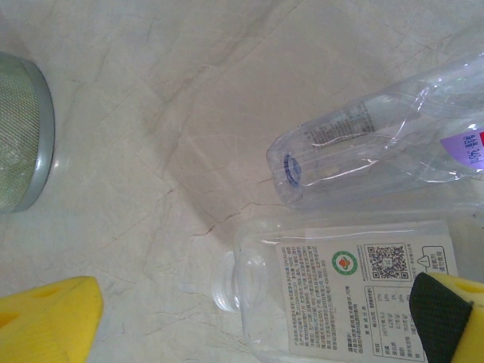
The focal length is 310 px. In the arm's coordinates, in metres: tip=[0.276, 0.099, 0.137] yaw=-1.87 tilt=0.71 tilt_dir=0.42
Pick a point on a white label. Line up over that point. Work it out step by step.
White label: at (347, 277)
Where the gripper would land: (329, 247)
Gap right in the picture ~ 0.009 m
Gap up in the picture ~ -0.014 m
Picture right, in the arm's axes = (cos(yaw), sin(yaw)) = (cos(-1.87), sin(-1.87)) = (-0.295, -0.956)
Picture up, in the arm's axes = (-sin(yaw), cos(yaw)) = (0.956, -0.295)
Move = gap right * picture right + gap up * picture up = 0.009 * (-0.295, -0.956) + (-0.014) * (0.956, -0.295) = (-0.016, -0.004) m
Target = tip + move = (0.276, 0.099) + (-0.016, -0.004) = (0.260, 0.095) m
Length of the move = sqrt((-0.016)**2 + (-0.004)**2) = 0.016 m
Lined up before the move (within 0.02 m)? 0.016 < 0.02, so yes
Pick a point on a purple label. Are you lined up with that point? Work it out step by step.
Purple label: at (482, 148)
Where the gripper would land: (329, 247)
Gap right in the picture ~ 0.065 m
Gap up in the picture ~ 0.046 m
Picture right, in the arm's axes = (cos(yaw), sin(yaw)) = (cos(-1.87), sin(-1.87)) = (-0.295, -0.956)
Picture up, in the arm's axes = (-sin(yaw), cos(yaw)) = (0.956, -0.295)
Move = gap right * picture right + gap up * picture up = 0.065 * (-0.295, -0.956) + 0.046 * (0.956, -0.295) = (0.025, -0.076) m
Target = tip + move = (0.276, 0.099) + (0.025, -0.076) = (0.301, 0.023) m
Length of the move = sqrt(0.025**2 + (-0.076)**2) = 0.080 m
Lined up (within 0.02 m)? 0.080 >= 0.02, so no
